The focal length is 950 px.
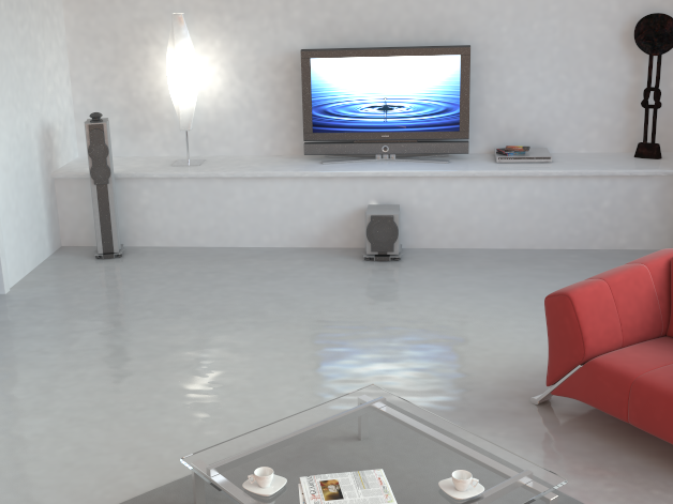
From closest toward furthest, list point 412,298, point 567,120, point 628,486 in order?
point 628,486 < point 412,298 < point 567,120

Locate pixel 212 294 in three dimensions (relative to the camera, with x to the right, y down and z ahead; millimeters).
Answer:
(-889, 307, 6787)

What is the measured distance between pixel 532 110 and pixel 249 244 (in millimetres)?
2580

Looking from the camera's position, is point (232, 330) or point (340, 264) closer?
point (232, 330)

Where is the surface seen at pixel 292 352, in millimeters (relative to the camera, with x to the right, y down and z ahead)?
(-272, 613, 5789)

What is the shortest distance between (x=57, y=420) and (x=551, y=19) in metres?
4.99

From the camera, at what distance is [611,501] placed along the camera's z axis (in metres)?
4.21

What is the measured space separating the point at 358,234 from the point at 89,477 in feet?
12.3

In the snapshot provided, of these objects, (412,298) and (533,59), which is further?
(533,59)

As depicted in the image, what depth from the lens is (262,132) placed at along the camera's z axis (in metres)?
8.16

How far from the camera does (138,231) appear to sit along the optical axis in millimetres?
7912

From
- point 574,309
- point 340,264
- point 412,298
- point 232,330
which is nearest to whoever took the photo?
point 574,309

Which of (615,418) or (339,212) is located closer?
(615,418)

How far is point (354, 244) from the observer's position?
7.77 meters

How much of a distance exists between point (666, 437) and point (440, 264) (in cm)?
312

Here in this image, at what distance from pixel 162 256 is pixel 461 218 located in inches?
95.6

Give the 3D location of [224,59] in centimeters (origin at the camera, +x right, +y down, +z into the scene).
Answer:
(-95, -164, 800)

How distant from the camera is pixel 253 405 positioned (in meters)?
5.13

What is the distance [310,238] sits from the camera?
7785 mm

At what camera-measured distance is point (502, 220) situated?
760cm

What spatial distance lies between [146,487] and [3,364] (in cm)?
181

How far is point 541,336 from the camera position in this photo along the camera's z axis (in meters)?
5.96

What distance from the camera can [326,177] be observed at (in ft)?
24.8
